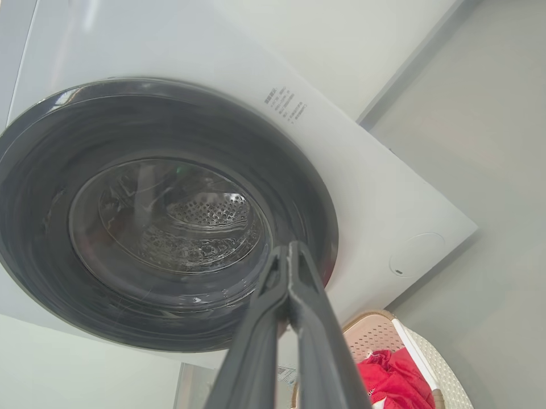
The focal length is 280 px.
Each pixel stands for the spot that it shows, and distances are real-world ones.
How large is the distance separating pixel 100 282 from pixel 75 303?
0.044m

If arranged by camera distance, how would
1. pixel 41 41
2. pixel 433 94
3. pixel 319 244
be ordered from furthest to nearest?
1. pixel 433 94
2. pixel 319 244
3. pixel 41 41

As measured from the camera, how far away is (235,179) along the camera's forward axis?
1.231 feet

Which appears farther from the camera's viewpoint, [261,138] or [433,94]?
[433,94]

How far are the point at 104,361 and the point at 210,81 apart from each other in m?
1.240

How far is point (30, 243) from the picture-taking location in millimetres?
364

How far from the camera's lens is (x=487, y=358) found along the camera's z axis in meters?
0.398

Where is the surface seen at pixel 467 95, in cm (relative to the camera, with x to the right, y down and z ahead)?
(49.7, -27.9, 70.1)

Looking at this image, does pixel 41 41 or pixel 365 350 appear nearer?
pixel 41 41

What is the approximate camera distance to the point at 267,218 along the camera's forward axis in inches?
16.30

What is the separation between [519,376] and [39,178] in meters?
0.687

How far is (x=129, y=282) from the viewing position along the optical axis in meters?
0.465

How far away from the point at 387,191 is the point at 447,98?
52.4 centimetres

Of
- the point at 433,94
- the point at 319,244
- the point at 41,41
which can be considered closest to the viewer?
the point at 41,41

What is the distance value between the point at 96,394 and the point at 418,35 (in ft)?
5.760

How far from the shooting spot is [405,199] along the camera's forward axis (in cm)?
43.9

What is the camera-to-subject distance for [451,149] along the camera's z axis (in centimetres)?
66.8

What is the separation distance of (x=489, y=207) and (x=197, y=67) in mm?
562

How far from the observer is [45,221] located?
366 mm

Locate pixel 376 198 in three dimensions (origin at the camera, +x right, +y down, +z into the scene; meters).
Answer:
(0.162, -0.009, 0.432)

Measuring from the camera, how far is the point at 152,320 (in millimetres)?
470

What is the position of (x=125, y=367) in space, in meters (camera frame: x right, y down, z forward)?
(-0.609, 0.672, 1.112)

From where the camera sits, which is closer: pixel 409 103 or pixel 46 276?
pixel 46 276
